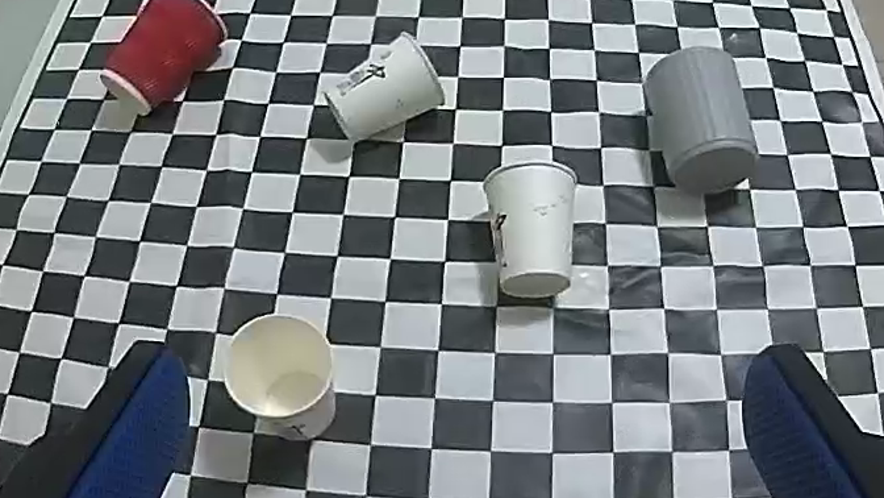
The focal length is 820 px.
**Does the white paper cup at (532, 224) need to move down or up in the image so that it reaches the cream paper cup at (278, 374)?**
down

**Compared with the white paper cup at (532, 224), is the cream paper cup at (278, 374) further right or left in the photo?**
left

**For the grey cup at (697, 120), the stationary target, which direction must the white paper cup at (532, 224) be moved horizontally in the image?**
right

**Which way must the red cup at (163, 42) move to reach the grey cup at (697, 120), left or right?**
right

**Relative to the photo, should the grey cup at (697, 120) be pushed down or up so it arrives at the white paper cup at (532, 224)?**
down

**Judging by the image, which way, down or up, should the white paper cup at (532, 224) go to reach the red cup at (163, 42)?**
up

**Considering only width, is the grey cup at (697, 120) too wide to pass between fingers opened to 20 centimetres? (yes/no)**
no

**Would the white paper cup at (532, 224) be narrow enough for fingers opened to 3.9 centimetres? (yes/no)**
no

